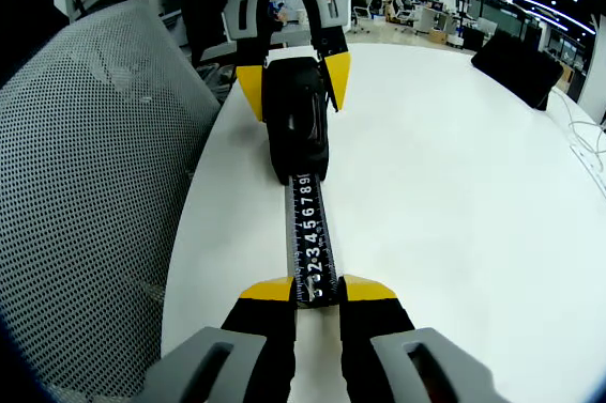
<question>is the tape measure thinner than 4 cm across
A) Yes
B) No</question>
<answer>A</answer>
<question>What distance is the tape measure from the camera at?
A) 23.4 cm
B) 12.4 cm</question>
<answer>B</answer>
